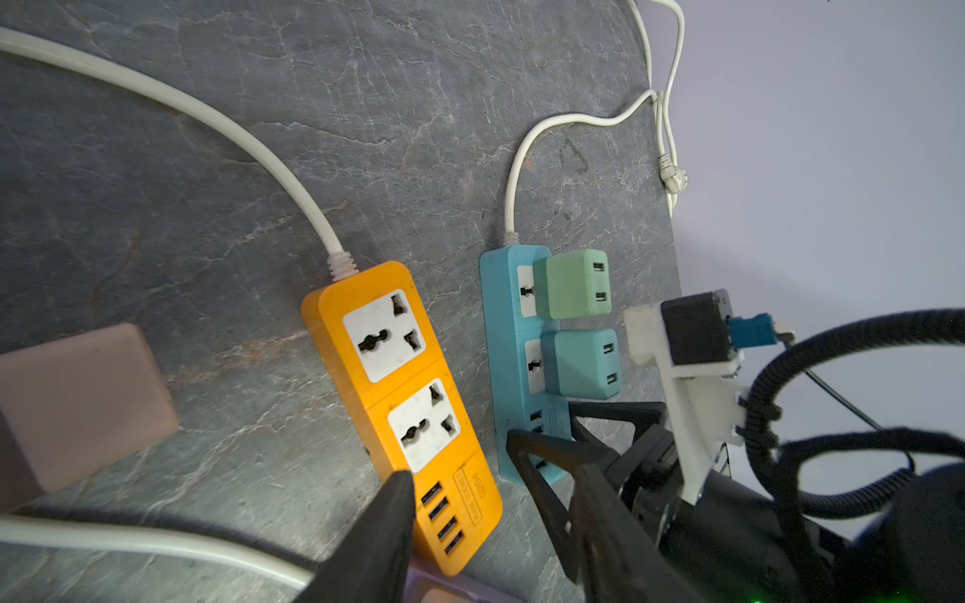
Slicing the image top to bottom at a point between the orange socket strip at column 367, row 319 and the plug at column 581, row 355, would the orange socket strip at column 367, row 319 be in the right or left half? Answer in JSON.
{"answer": "left"}
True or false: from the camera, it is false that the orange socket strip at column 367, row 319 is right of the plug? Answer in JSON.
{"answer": "true"}
